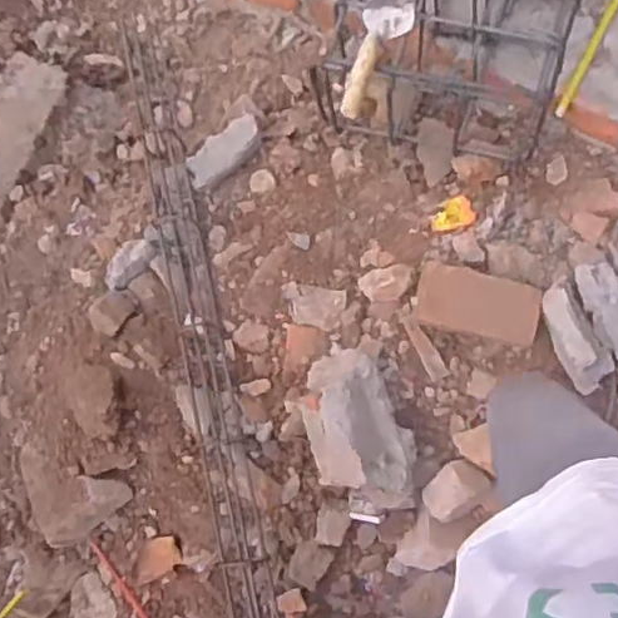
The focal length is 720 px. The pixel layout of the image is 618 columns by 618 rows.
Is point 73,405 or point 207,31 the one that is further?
point 207,31

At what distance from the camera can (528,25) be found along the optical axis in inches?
56.05

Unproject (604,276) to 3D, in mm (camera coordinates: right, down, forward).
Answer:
(500, -53, 1189)

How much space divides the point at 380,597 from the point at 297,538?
19.7 cm

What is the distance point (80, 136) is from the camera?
5.508 feet

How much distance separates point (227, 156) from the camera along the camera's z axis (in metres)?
1.36

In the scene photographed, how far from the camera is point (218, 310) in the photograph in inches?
51.60

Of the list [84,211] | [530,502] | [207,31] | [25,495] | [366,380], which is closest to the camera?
[530,502]

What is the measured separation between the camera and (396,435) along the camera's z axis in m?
1.20

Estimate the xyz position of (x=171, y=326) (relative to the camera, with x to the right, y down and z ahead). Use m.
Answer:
(-0.241, 0.037, 1.310)

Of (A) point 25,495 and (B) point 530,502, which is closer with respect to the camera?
(B) point 530,502

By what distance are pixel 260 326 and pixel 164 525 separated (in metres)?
0.40

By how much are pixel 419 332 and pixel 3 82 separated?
43.76 inches

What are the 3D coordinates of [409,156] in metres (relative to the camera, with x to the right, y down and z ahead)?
(0.194, -0.283, 1.395)

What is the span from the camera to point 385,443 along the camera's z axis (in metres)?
1.20

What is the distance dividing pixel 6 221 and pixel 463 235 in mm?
970

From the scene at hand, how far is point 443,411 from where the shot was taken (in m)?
1.27

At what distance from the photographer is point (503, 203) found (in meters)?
1.26

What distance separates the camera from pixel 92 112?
1.70m

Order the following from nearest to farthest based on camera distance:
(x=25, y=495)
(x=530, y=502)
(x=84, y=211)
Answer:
1. (x=530, y=502)
2. (x=25, y=495)
3. (x=84, y=211)

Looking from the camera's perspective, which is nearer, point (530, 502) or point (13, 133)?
point (530, 502)

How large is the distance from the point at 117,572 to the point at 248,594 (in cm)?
26.8

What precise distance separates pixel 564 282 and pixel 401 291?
285 millimetres
